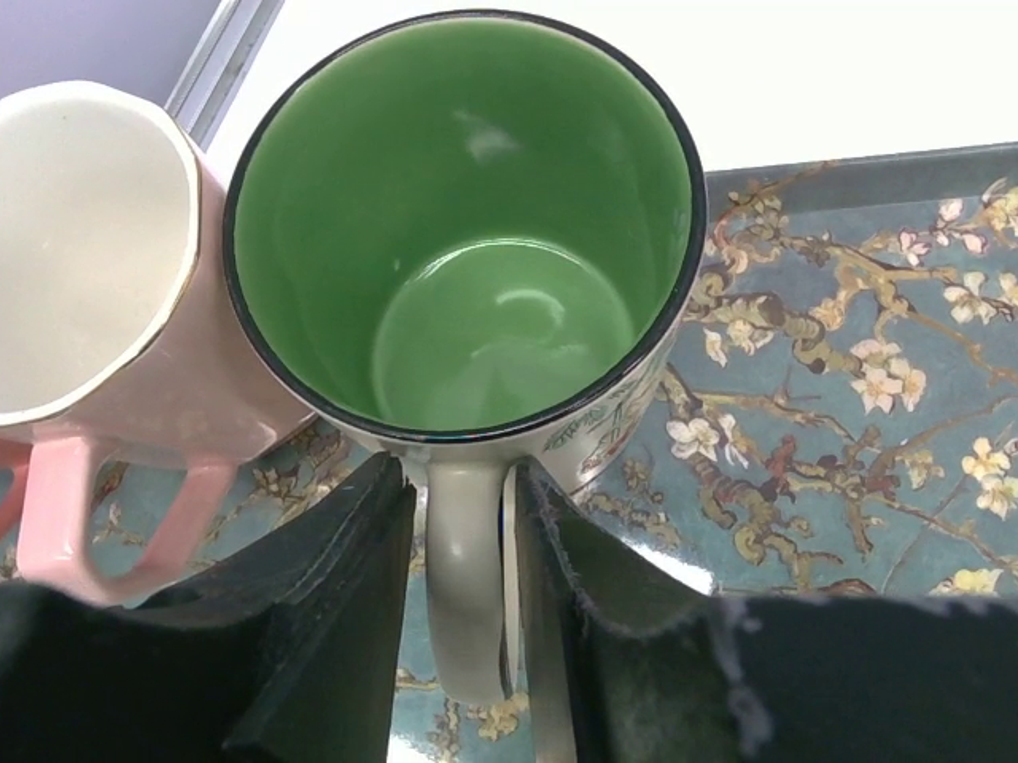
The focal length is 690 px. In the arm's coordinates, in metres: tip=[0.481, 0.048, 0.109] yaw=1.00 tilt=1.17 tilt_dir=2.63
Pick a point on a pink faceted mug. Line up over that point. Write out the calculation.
Pink faceted mug: pixel (53, 325)
Where the gripper would land: (460, 465)
Offset right in the picture ≈ -0.119 m
Offset up in the picture ≈ 0.044 m
Picture right, in the arm's axes = (cos(yaw), sin(yaw)) = (cos(1.00), sin(1.00)) = (0.540, 0.841)
Picture up, in the arm's axes = (-sin(yaw), cos(yaw)) = (-0.841, 0.540)
Move = offset right × picture right + offset up × picture up = -0.119 × (0.540, 0.841) + 0.044 × (-0.841, 0.540) = (-0.101, -0.076) m
New position = tip + move = (0.481, 0.048) + (-0.101, -0.076) = (0.380, -0.028) m
Length of the move = √((-0.101)² + (-0.076)²) = 0.126 m
Lined up already (within 0.02 m)? 0.126 ≥ 0.02, so no
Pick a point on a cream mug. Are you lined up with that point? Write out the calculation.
Cream mug: pixel (465, 223)
Where the gripper would land: (460, 465)
Offset right in the picture ≈ -0.005 m
Offset up in the picture ≈ 0.076 m
Picture right, in the arm's axes = (cos(yaw), sin(yaw)) = (cos(1.00), sin(1.00)) = (0.540, 0.841)
Picture up, in the arm's axes = (-sin(yaw), cos(yaw)) = (-0.841, 0.540)
Move = offset right × picture right + offset up × picture up = -0.005 × (0.540, 0.841) + 0.076 × (-0.841, 0.540) = (-0.067, 0.037) m
New position = tip + move = (0.481, 0.048) + (-0.067, 0.037) = (0.414, 0.085) m
Length of the move = √((-0.067)² + 0.037²) = 0.077 m
Lined up (within 0.02 m)? 0.077 ≥ 0.02, so no
